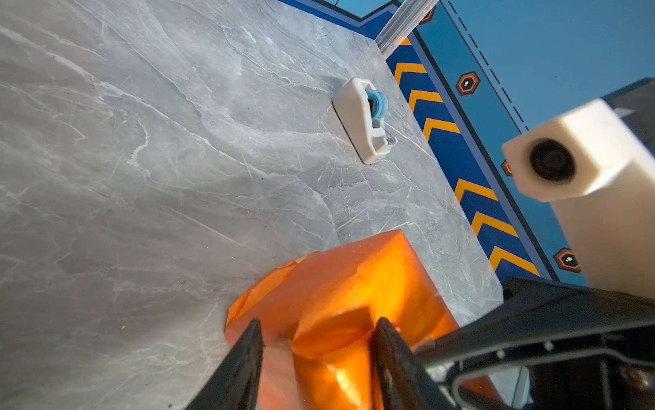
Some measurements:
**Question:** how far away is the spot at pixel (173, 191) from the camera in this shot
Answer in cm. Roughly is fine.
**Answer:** 19

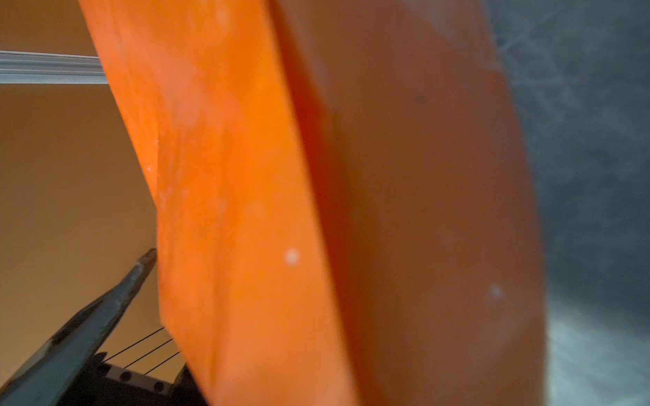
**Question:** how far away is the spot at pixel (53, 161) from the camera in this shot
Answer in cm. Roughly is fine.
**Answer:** 49

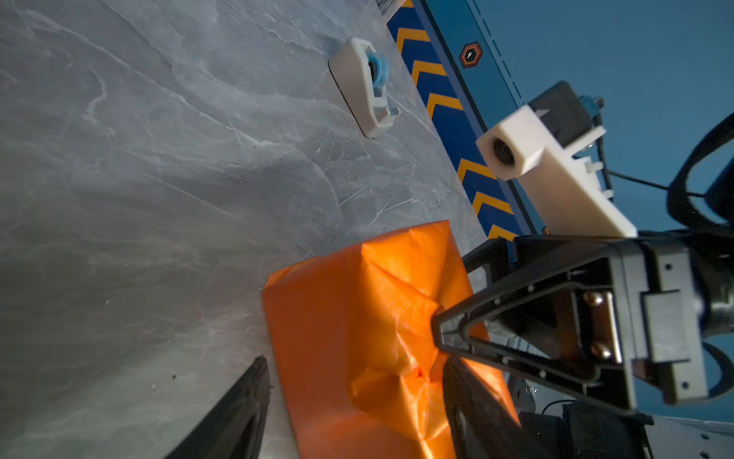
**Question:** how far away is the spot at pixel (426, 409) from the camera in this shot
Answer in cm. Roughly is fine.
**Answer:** 11

